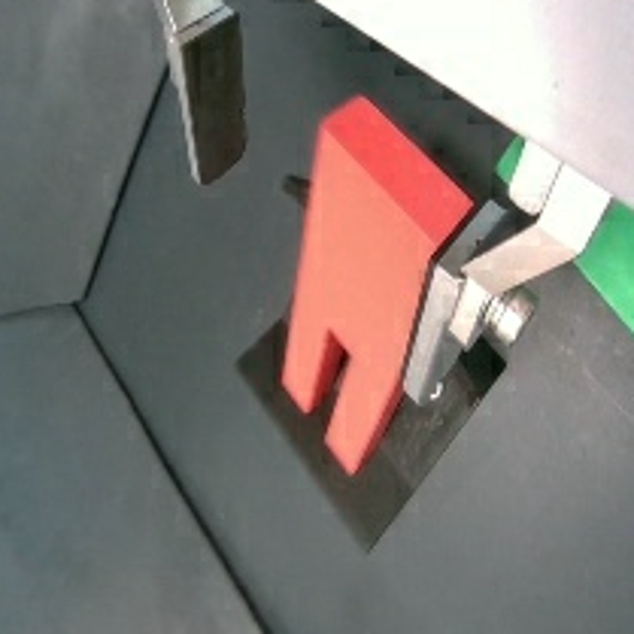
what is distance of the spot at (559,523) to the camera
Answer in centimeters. 25.3 cm
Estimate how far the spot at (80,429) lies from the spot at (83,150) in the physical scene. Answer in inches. 6.9 in
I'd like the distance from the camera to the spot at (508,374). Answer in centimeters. 26.2 cm
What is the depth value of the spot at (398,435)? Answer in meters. 0.285 m
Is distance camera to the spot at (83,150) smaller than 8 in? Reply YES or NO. NO
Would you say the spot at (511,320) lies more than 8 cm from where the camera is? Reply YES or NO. YES
